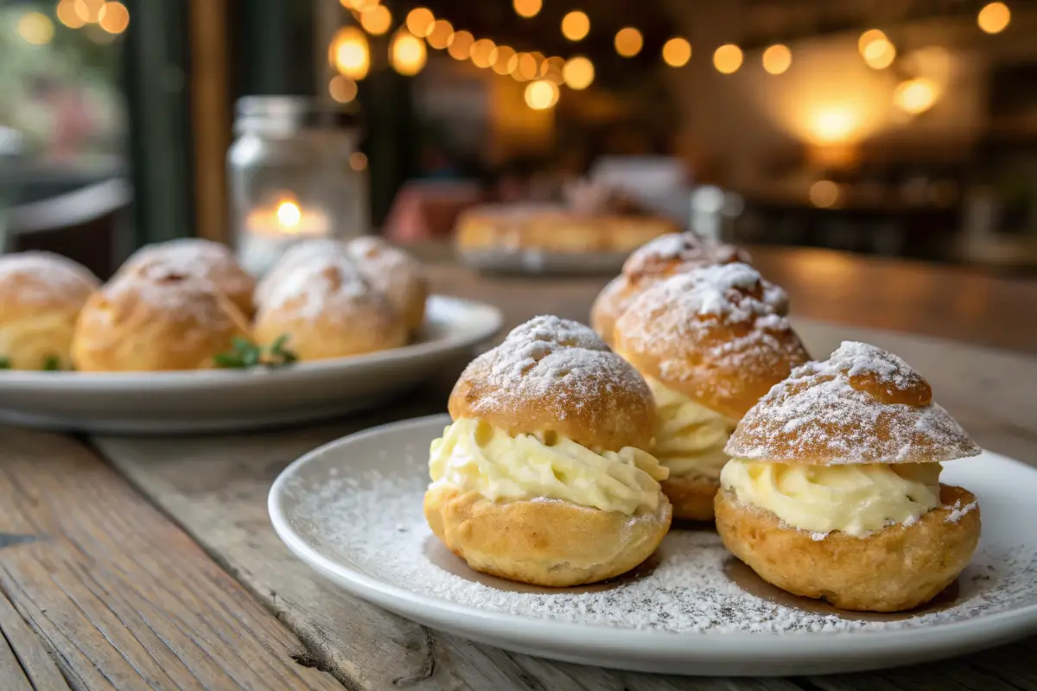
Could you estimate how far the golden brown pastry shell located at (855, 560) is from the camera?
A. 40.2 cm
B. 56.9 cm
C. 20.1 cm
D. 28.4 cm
A
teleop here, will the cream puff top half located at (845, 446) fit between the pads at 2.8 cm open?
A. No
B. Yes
A
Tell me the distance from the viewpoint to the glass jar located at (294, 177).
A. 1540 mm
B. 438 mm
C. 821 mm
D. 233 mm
C
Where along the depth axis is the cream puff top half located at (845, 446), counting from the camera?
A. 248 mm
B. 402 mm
B
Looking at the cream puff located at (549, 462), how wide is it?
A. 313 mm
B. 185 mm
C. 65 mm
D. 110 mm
C
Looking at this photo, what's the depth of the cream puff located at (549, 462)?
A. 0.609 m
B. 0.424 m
B
